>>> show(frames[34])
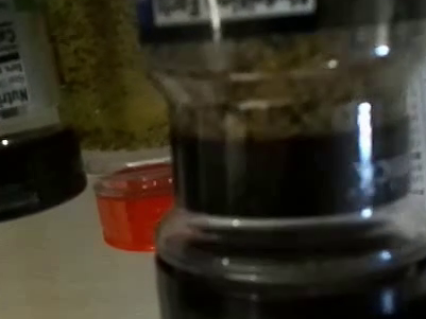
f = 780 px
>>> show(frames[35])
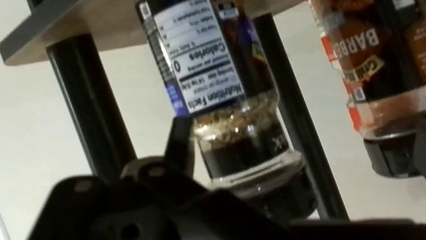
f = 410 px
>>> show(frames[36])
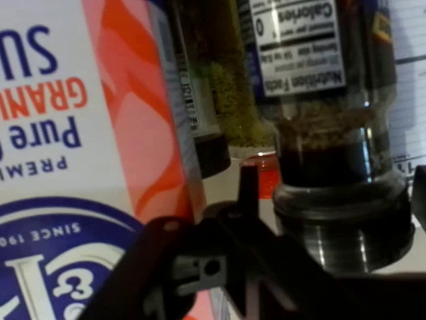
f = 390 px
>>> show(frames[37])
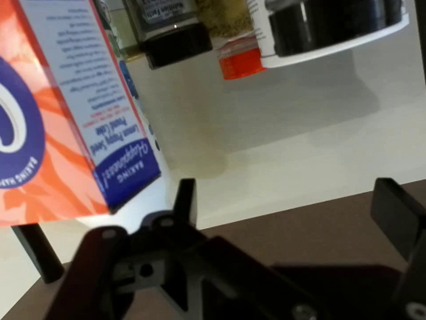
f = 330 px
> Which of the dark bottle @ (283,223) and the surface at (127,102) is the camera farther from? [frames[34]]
That's the surface at (127,102).
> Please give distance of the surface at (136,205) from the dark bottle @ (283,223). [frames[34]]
Roughly 14.4 cm.
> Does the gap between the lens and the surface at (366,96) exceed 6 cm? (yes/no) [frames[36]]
Yes.
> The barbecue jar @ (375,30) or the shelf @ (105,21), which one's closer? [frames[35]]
The barbecue jar is closer to the camera.
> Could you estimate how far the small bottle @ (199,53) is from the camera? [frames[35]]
The camera is 19.7 cm from the small bottle @ (199,53).
